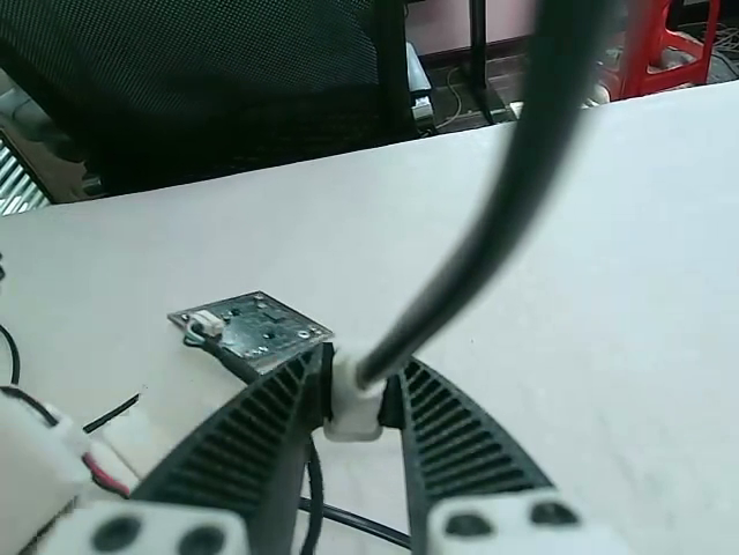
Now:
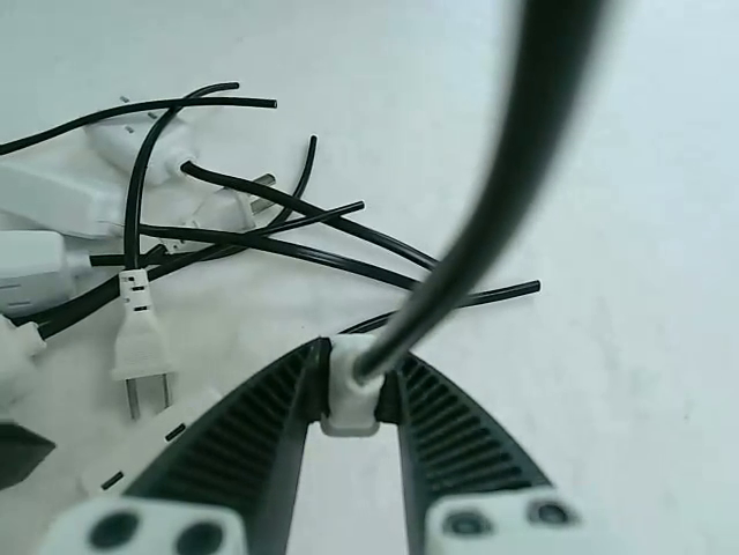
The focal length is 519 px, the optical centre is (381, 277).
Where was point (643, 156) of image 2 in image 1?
[599, 277]
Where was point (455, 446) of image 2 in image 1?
on the gripper
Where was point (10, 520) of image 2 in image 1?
out of view
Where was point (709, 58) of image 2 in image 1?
[634, 177]
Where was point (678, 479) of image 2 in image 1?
out of view
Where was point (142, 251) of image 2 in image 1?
hidden
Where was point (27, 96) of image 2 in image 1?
[100, 372]
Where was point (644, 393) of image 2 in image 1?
[661, 494]
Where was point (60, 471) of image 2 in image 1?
out of view
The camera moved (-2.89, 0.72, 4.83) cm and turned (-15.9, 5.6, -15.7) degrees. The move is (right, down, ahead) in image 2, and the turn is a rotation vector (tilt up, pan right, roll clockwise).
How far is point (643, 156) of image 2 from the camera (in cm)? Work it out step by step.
Match in image 1: (599, 277)
Lens distortion: small
With the camera's turn undone = (599, 277) rotated by (15.9, -5.6, 15.7) degrees = (558, 186)
Shift in x = 558 − 643 = -85 px
Pixels from centre = 558 − 381 = 177 px
Depth = (focal length × move right − pixels from centre × move ahead) ÷ shift = (519 × (-2.89) − 177 × 4.83) ÷ (-85) = (-1499.91 − 854.91) ÷ (-85) = -2354.82 ÷ (-85) = 27.7 cm
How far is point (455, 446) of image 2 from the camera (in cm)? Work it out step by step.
Match in image 1: it moves with the camera, so can't triangulate
Estimated depth ≈ 9.5 cm
